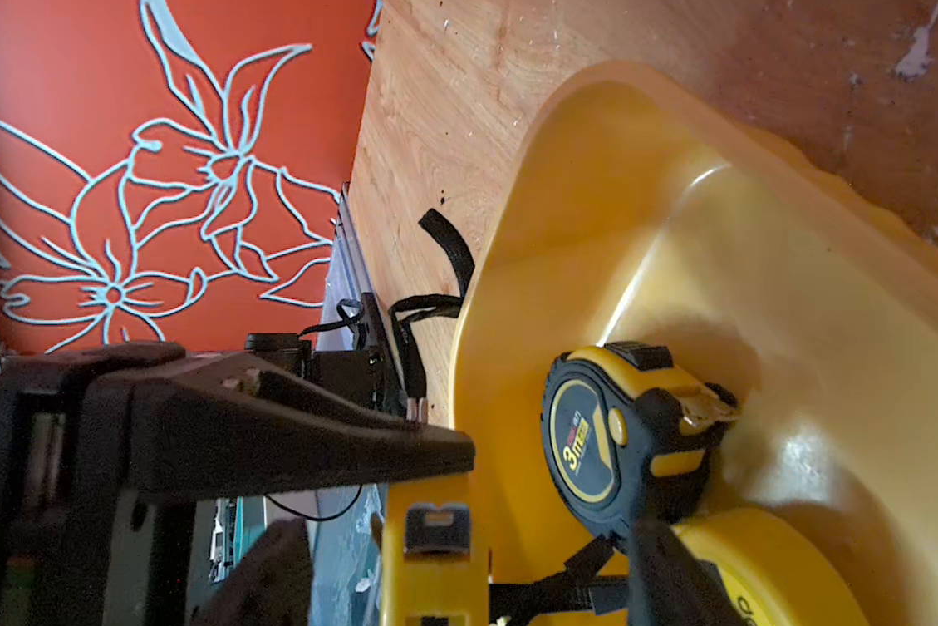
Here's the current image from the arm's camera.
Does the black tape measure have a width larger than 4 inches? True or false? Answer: false
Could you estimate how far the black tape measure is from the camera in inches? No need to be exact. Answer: It's roughly 7 inches from the lens.
